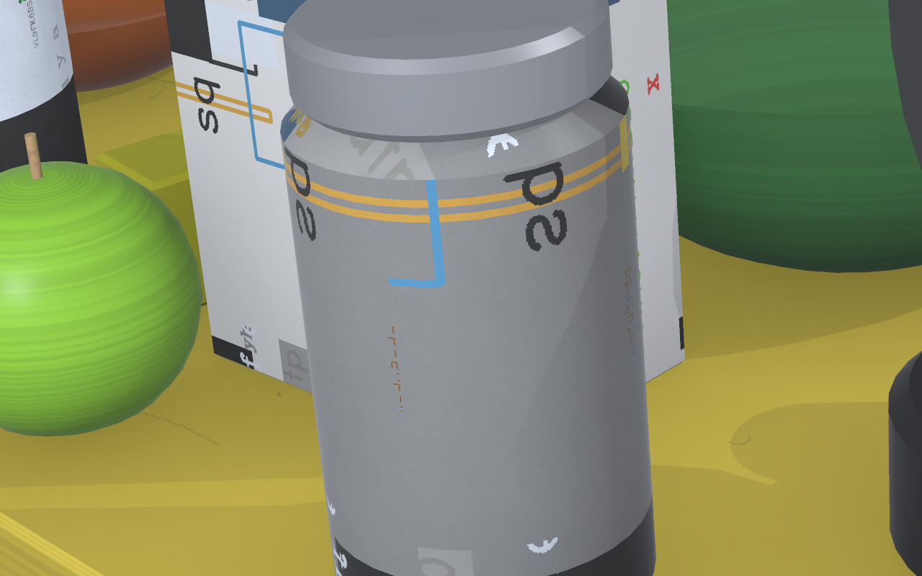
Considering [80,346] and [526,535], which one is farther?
[80,346]

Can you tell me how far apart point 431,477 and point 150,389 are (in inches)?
4.89

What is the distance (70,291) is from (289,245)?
5.4cm

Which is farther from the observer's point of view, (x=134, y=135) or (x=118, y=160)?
(x=134, y=135)

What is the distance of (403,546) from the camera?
44.9cm

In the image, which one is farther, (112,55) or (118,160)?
(112,55)

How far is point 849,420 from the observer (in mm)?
535

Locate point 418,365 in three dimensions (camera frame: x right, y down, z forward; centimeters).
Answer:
(-0.7, 1.4, 43.0)

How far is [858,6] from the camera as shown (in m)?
0.69

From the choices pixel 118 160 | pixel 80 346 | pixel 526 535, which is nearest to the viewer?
pixel 526 535

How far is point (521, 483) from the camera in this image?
439mm

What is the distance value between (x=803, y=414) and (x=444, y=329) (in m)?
0.14

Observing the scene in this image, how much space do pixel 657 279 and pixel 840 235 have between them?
0.150 ft

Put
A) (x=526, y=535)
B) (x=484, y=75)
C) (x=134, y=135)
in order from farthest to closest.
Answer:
(x=134, y=135), (x=526, y=535), (x=484, y=75)

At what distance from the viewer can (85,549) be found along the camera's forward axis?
0.51 m

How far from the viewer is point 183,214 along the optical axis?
604 millimetres

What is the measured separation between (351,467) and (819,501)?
0.11 meters

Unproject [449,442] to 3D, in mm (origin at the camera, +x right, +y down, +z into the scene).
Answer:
(-2, 27, 435)

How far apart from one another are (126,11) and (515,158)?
43.1 centimetres

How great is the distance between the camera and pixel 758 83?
2.242 feet

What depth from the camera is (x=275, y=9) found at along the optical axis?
0.53m

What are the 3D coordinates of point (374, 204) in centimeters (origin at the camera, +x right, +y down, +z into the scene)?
(-1.5, -1.4, 41.9)

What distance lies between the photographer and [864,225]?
558 mm
